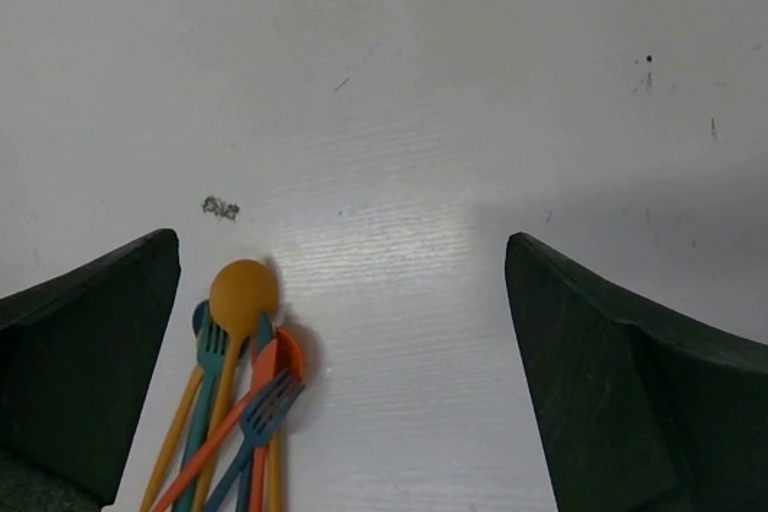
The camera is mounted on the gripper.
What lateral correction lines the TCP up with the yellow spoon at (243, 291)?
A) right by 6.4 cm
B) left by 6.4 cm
B) left by 6.4 cm
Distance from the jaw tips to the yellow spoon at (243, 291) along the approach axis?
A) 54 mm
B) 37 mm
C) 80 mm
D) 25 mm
C) 80 mm
